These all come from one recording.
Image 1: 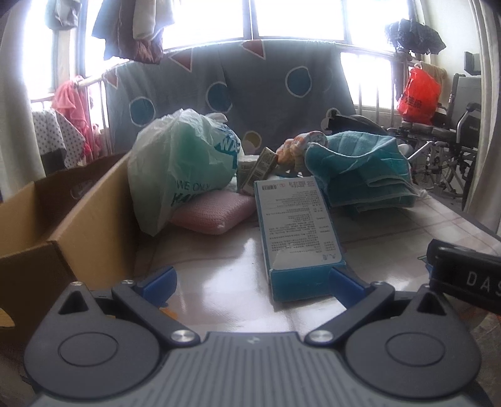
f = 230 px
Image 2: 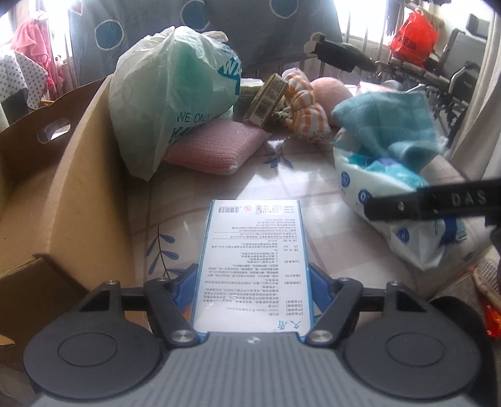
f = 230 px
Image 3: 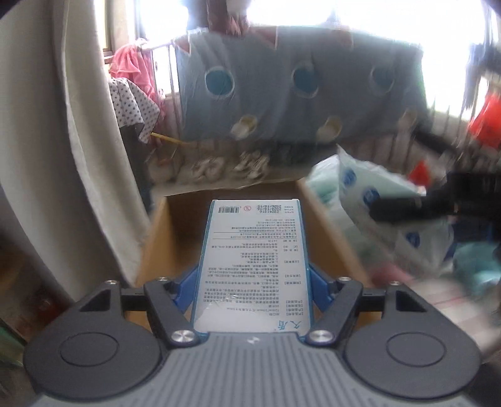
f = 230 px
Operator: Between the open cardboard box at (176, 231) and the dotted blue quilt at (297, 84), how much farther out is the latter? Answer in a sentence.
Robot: Taking the open cardboard box at (176, 231) as the reference, the dotted blue quilt at (297, 84) is farther away by 86.7 cm.
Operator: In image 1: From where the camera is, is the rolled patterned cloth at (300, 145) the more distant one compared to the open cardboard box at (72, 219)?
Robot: yes
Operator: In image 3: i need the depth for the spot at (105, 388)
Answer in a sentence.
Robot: The distance from the camera to the spot at (105, 388) is 3.5 cm.
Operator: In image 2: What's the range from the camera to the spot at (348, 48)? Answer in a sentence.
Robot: Measured from the camera, the spot at (348, 48) is 87.8 cm away.
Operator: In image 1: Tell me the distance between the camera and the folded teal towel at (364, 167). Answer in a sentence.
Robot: The folded teal towel at (364, 167) sits 28.7 cm from the camera.
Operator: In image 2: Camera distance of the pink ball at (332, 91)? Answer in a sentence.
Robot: The distance from the camera to the pink ball at (332, 91) is 32.6 cm.
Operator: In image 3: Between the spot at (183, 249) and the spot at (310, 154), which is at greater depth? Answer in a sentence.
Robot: From the camera's viewpoint, the farther of the spot at (183, 249) and the spot at (310, 154) is the spot at (310, 154).
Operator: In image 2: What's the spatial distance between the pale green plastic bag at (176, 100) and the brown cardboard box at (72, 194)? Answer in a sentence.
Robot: The direct distance between the pale green plastic bag at (176, 100) and the brown cardboard box at (72, 194) works out to 14.9 cm.
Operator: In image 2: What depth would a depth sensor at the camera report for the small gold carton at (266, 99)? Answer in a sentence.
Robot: The distance between the lens and the small gold carton at (266, 99) is 28.5 cm.
